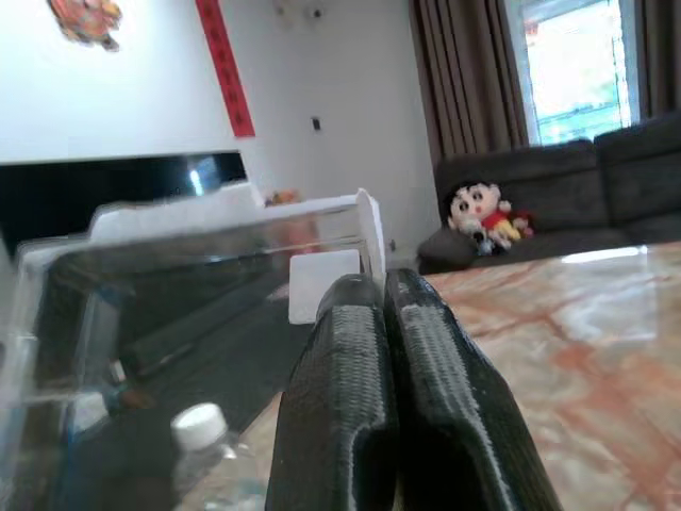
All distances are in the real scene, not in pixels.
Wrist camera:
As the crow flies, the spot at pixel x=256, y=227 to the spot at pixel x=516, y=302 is 25 inches.
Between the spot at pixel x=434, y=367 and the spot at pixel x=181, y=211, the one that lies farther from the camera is the spot at pixel x=181, y=211.
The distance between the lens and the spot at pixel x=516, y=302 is 27 inches.
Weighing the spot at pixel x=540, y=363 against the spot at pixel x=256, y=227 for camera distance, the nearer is the spot at pixel x=256, y=227.
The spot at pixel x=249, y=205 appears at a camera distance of 5 inches.
